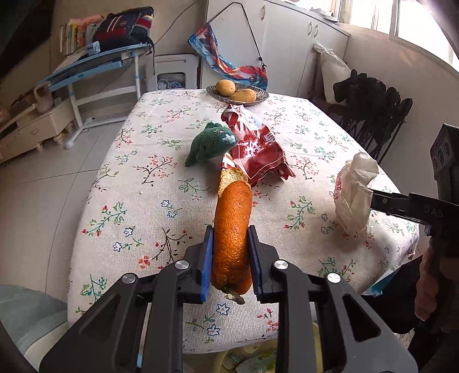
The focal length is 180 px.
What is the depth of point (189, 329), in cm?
9.0
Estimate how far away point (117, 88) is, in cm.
103.1
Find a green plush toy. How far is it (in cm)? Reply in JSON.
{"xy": [212, 142], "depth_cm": 18.5}
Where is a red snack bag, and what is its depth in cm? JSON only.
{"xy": [255, 149], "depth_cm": 22.4}
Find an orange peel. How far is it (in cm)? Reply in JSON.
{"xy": [232, 229], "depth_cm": 10.9}
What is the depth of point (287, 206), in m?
0.183
